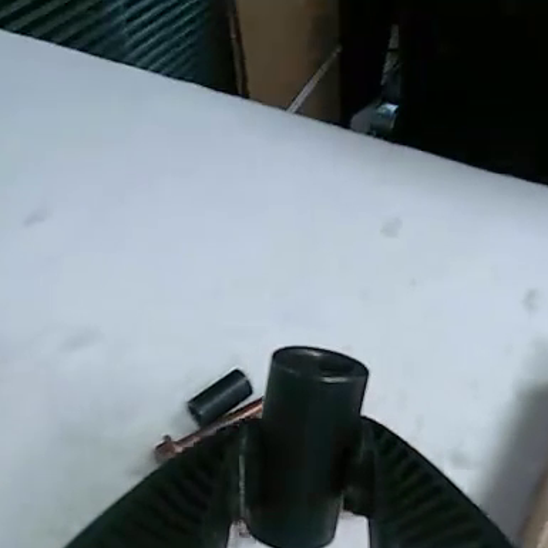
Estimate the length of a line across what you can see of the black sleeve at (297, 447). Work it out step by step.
Physical size ≈ 1.9 cm
Endpoints: (259, 437), (350, 462)
Size in the image = √((350 − 259)² + (462 − 437)²) = 94 px
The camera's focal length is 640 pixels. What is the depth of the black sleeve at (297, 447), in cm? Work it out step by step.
Depth = focal length × physical size / size in the image = 640 × 1.9 / 94 = 12.9 cm
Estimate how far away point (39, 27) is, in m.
0.928
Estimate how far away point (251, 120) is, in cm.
55.0
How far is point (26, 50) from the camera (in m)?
0.621
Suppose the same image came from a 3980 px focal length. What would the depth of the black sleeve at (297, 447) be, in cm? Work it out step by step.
Depth = focal length × physical size / size in the image = 3980 × 1.9 / 94 = 80.4 cm
